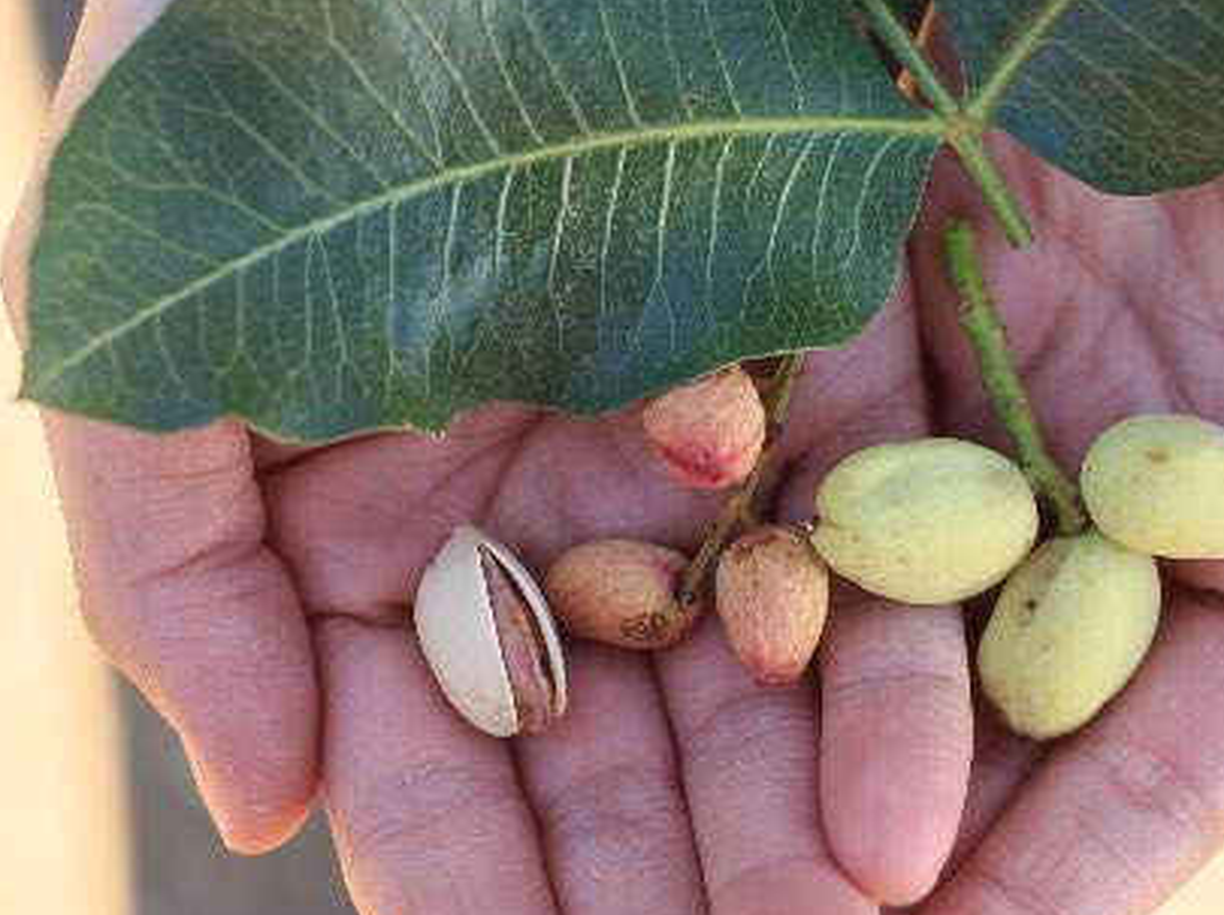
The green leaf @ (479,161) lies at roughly 301 mm from the camera.
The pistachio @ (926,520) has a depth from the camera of 313 mm.
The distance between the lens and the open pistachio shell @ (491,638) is 309 mm.
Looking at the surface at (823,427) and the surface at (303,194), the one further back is the surface at (823,427).
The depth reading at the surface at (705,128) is 310 mm.
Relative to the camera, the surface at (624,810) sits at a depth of 309 mm.
